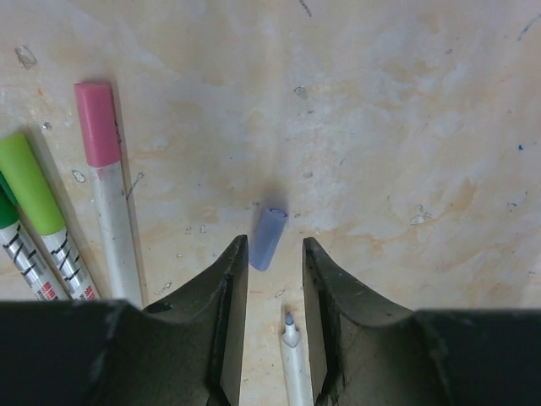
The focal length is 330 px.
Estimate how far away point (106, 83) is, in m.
0.127
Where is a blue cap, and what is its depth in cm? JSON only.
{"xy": [273, 220], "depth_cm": 15.6}
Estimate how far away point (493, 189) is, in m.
0.179
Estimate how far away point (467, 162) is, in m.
0.169
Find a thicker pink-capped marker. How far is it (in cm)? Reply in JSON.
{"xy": [95, 96], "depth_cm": 12.1}
